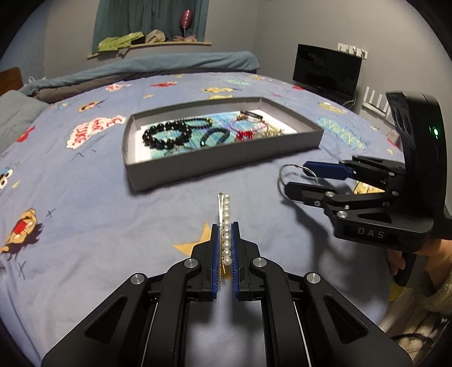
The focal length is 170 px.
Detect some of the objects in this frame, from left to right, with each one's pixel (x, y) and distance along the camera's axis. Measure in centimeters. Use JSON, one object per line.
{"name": "gray box", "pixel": [143, 176], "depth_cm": 16.3}
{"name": "black bead bracelet", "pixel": [185, 130], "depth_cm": 26.5}
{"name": "black bead bracelet", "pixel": [209, 121], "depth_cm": 31.0}
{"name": "black bead bracelet", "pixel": [226, 132], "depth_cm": 27.2}
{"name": "blue blanket", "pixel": [243, 61], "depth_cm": 105.9}
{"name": "black television", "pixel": [333, 75], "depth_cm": 107.7}

